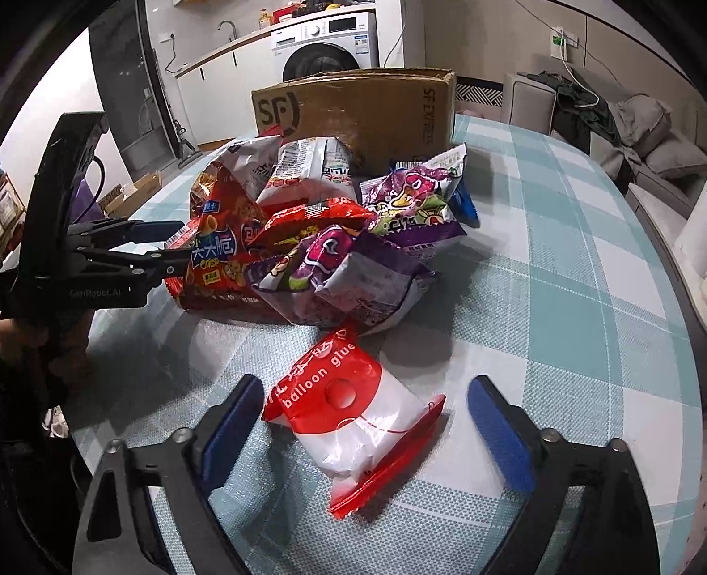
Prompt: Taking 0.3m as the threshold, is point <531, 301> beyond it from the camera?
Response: No

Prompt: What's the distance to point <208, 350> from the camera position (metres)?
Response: 0.146m

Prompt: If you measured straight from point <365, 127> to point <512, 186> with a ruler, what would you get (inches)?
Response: 6.2in

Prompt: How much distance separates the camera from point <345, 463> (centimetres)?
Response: 8.2cm

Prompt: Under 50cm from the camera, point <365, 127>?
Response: Yes

